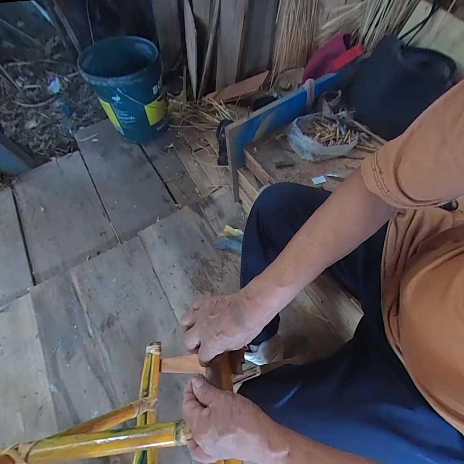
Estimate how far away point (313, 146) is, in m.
0.68
